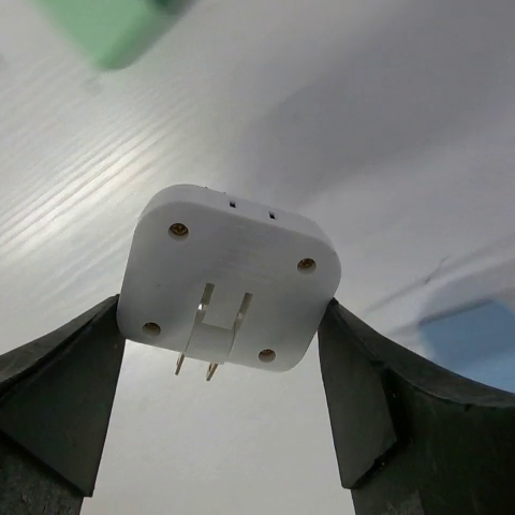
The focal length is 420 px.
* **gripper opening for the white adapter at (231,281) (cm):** 6.4
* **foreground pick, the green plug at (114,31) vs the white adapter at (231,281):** white adapter
